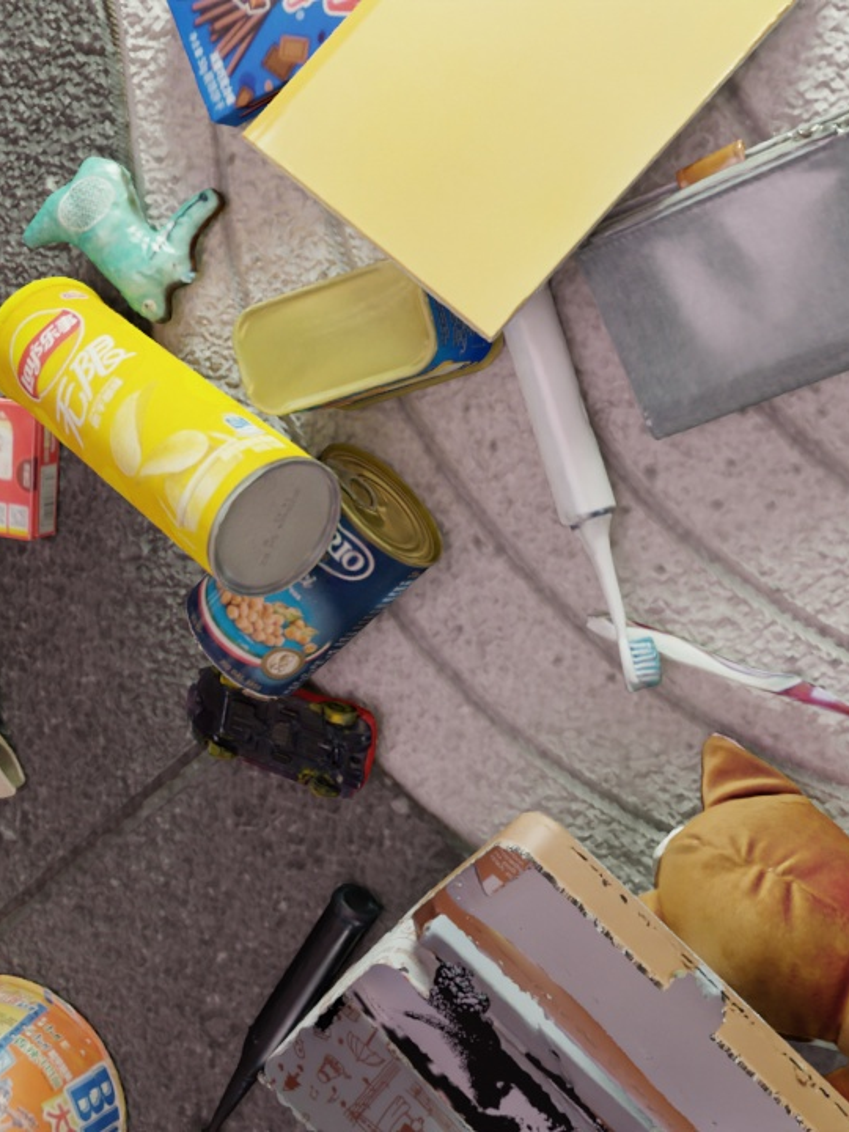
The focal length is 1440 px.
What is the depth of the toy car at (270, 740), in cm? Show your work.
Endpoints: (187, 696), (374, 761)
Actual size ~ 10.3 cm
Size in pixels = sqrt((374 - 187)**2 + (761 - 696)**2) = 198 px
Distance from the camera = focal length * actual size / size in pixels = 1440 * 10.3 / 198 = 74.9 cm
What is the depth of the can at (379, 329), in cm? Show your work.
Endpoints: (242, 387), (465, 322)
Actual size ~ 10.6 cm
Size in pixels = sqrt((465 - 242)**2 + (387 - 322)**2) = 232 px
Distance from the camera = focal length * actual size / size in pixels = 1440 * 10.6 / 232 = 65.8 cm
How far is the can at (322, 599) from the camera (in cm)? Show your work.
Endpoints: (213, 666), (407, 483)
Actual size ~ 13.0 cm
Size in pixels = sqrt((407 - 213)**2 + (666 - 483)**2) = 267 px
Distance from the camera = focal length * actual size / size in pixels = 1440 * 13.0 / 267 = 70.1 cm
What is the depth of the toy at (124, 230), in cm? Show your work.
Endpoints: (53, 192), (194, 279)
Actual size ~ 8.5 cm
Size in pixels = sqrt((194 - 53)**2 + (279 - 192)**2) = 166 px
Distance from the camera = focal length * actual size / size in pixels = 1440 * 8.5 / 166 = 73.7 cm
